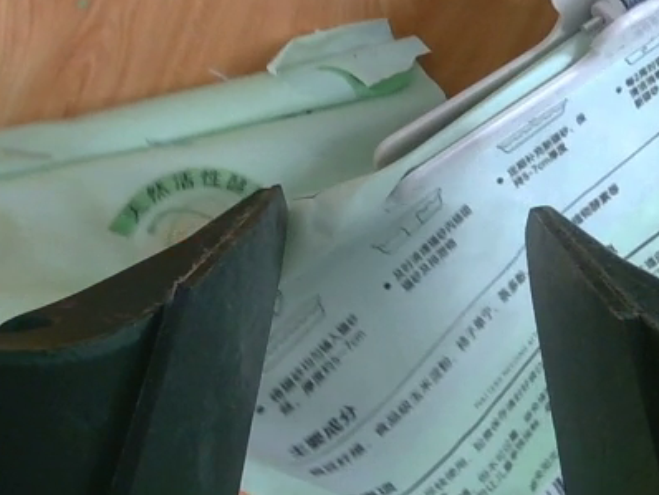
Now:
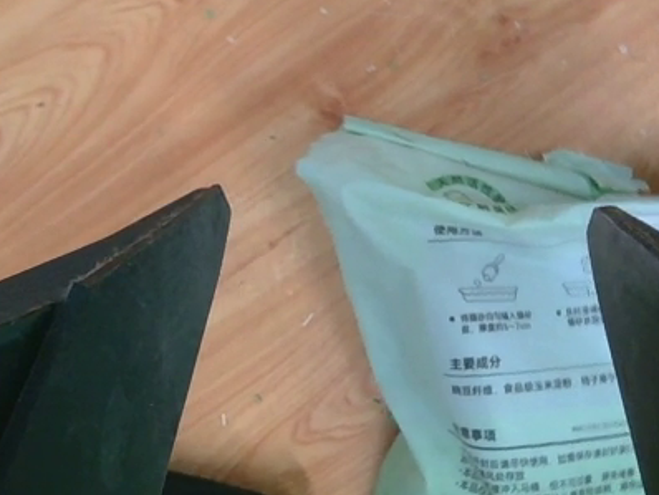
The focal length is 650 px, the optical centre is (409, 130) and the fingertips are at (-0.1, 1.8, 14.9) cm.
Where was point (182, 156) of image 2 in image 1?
out of view
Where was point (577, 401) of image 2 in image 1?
[464, 376]
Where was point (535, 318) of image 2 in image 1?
[363, 317]
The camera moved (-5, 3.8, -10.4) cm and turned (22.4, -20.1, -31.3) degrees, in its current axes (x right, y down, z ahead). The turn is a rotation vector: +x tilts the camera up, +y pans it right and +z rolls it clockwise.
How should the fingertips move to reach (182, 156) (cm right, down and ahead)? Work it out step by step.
Same point in image 1: out of view, so can't triangulate
Estimated depth ≈ 31.4 cm
Right of the camera = (x − centre x) × depth / focal length = (182 − 409) × 31.4 / 650 = -11.0 cm
Down from the camera = (y − centre y) × depth / focal length = (156 − 130) × 31.4 / 650 = 1.3 cm
From the fingertips = (right, down, depth) − fingertips = (-11.0, 1.3, 31.4) − (-0.1, 1.8, 14.9) = (-10.9, -0.5, 16.5) cm
If I closed now, would that point be between the fingertips? no
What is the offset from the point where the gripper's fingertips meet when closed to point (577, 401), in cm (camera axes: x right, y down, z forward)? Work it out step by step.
Same point in image 1: (464, 376)
Lens distortion: small
With the camera's turn undone = (464, 376) rotated by (-22.4, 20.1, 31.3) degrees = (473, 821)
Shift in y = 821 − 401 = 420 px
Pixels from centre = 821 − 130 = 691 px
Depth = (focal length × move down − pixels from centre × move ahead) / shift = (650 × 3.8 − 691 × (-10.4)) / 420 = (2470 − (-7186.4)) / 420 = 9656.4 / 420 = 23.0 cm
Right of the camera = (x − centre x) × depth / focal length = (577 − 409) × 23.0 / 650 = 5.9 cm
Down from the camera = (y − centre y) × depth / focal length = (401 − 130) × 23.0 / 650 = 9.6 cm
From the fingertips = (right, down, depth) − fingertips = (5.9, 9.6, 23.0) − (-0.1, 1.8, 14.9) = (6.0, 7.8, 8.1) cm
If I closed now, would that point be between the fingertips? no
